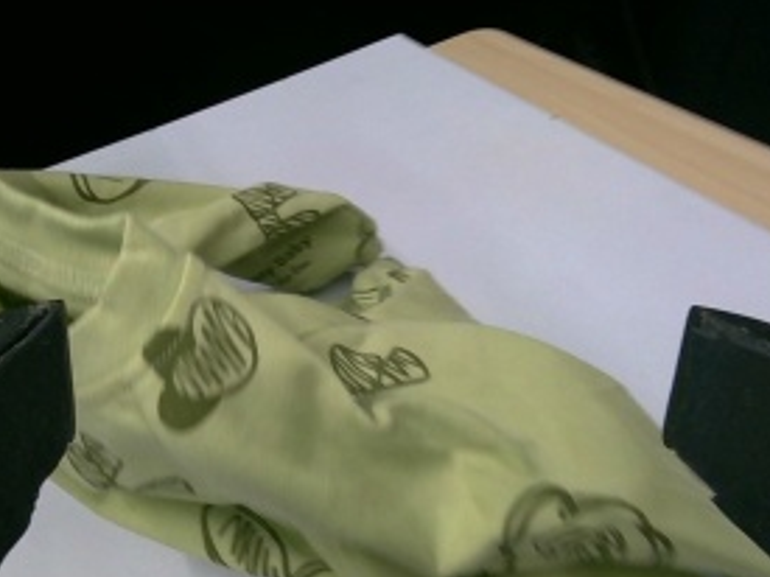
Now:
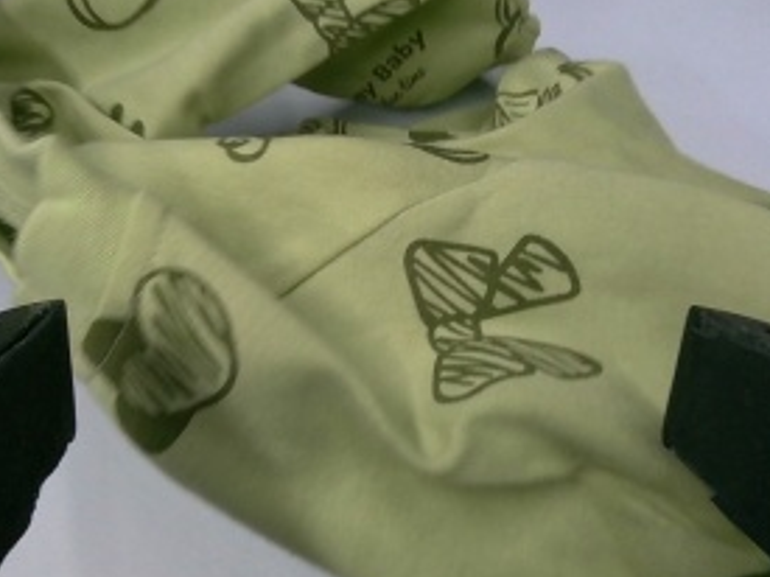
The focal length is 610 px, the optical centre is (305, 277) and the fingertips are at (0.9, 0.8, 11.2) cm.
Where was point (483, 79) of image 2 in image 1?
[349, 272]
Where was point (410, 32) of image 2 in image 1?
[301, 236]
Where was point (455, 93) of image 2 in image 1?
[328, 282]
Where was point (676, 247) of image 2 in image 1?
[480, 358]
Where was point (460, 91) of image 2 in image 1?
[332, 280]
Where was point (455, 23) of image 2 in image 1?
[332, 234]
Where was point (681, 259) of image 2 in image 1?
[483, 363]
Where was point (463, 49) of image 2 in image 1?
[337, 250]
